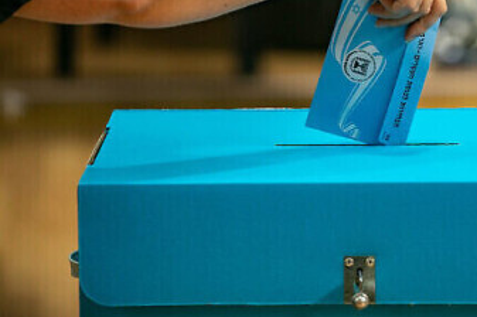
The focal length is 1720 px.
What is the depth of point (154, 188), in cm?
169.5
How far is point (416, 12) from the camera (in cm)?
177.5
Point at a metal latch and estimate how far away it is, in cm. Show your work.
Location: (360, 280)
Endpoints: (360, 256), (360, 309)
Size in the image = 309 − 256 = 53 px
True size ≈ 5.2 cm
Distance from the camera = focal length × true size / size in the image = 1720 × 5.2 / 53 = 168.8 cm
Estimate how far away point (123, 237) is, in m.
1.71
